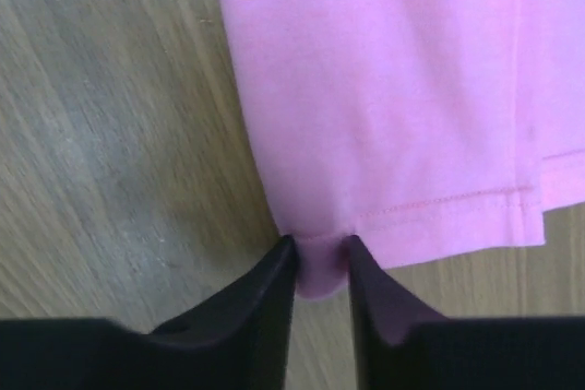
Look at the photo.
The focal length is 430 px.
Q: How much further along its pointing direction must the tool tip go to reach the level of the cloth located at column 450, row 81?
A: I'd say 3.9 centimetres.
Q: Would the gripper have to move left or right to meet the cloth?
A: Pretty sure it's right.
